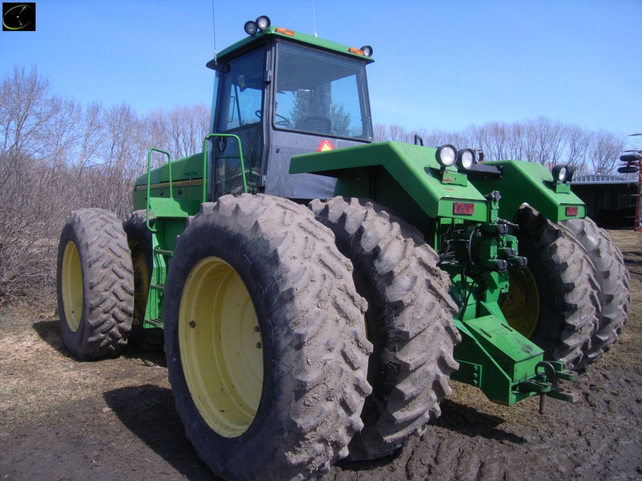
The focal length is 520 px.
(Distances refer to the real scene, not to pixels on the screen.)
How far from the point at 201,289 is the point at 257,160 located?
161 centimetres

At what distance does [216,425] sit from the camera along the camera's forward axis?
9.58ft

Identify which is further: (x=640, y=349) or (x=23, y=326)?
(x=23, y=326)

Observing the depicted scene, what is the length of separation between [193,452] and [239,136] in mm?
2748

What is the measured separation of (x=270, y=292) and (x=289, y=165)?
2.26 meters

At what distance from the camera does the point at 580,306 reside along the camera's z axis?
3.73 m

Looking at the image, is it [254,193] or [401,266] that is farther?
[254,193]

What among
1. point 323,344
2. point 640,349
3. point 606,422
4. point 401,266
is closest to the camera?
point 323,344

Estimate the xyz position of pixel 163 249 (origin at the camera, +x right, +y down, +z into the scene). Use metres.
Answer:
(-1.53, 0.09, 5.06)

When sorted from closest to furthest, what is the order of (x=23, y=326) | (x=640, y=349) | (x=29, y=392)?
(x=29, y=392)
(x=640, y=349)
(x=23, y=326)

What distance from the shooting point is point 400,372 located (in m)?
2.57

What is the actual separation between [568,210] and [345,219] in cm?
184

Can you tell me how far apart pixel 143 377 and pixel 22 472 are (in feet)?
5.37

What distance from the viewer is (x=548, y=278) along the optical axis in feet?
12.7

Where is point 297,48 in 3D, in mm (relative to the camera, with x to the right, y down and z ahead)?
(-210, -1686, 4574)

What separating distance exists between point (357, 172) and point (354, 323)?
5.02 ft

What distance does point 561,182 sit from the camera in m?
3.84

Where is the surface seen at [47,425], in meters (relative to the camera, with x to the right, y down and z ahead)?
(-1.89, 1.27, 3.59)

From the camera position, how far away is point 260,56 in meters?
4.56

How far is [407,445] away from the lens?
3.10 meters

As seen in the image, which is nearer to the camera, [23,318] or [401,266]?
[401,266]

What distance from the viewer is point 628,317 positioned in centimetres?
613

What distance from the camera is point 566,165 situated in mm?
3809
